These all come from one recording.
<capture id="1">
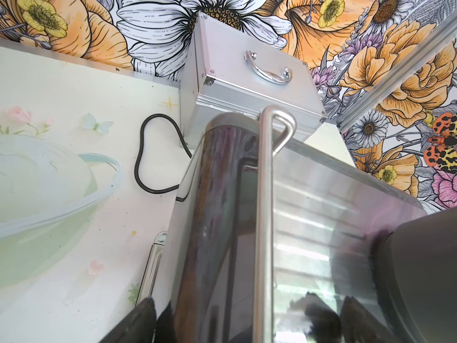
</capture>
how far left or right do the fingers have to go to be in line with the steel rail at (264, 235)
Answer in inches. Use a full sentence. Centering the tool tip on the steel rail at (264, 235) calls for a sideways translation of 0.2 in right.
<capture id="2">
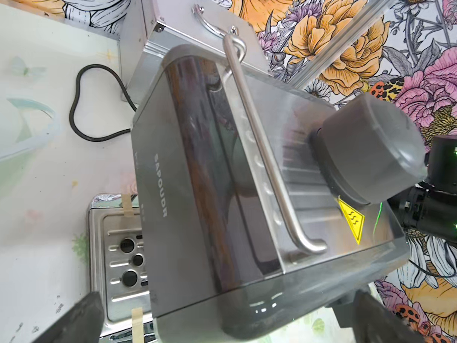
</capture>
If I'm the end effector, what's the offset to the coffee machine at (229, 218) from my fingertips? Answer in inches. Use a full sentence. The arm brings its fingertips to the coffee machine at (229, 218) by translating the gripper 0.0 in left, 0.4 in up and 1.5 in forward.
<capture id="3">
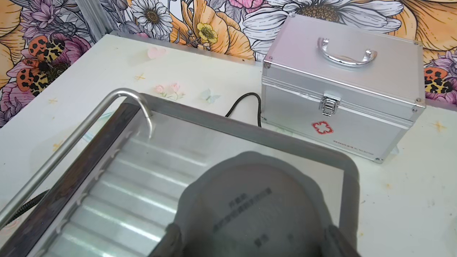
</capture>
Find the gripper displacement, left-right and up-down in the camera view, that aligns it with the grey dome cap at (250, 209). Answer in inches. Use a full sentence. The gripper is lined up with the grey dome cap at (250, 209) once it moves 0.1 in left and 0.3 in up.
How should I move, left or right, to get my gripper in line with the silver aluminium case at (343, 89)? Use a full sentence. Relative to my fingers, the silver aluminium case at (343, 89) is on my right.
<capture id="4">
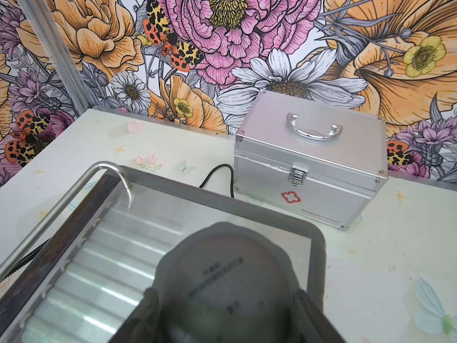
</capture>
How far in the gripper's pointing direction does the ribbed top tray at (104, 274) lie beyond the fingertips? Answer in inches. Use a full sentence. Along the tool axis, the ribbed top tray at (104, 274) sits beyond the tool tip by 1.9 in.
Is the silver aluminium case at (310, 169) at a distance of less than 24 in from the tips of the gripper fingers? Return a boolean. True
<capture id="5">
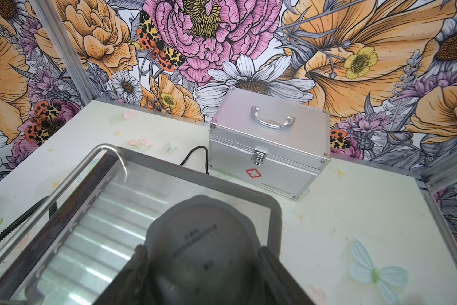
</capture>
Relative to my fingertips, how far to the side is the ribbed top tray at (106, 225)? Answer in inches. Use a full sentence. The left-right offset of the ribbed top tray at (106, 225) with respect to the end effector is 3.5 in left.
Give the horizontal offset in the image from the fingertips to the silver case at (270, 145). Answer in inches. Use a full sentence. Seen from the wrist camera, the silver case at (270, 145) is offset from the fingertips by 5.6 in right.
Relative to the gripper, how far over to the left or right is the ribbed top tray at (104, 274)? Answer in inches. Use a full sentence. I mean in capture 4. I need to move sideways to line up with the ribbed top tray at (104, 274), and the move is 3.4 in left.
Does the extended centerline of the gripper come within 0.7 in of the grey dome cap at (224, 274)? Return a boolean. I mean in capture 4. True
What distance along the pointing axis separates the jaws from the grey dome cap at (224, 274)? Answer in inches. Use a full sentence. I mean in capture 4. Counting only the direction the gripper points, the grey dome cap at (224, 274) is ahead of the jaw tips by 0.2 in.
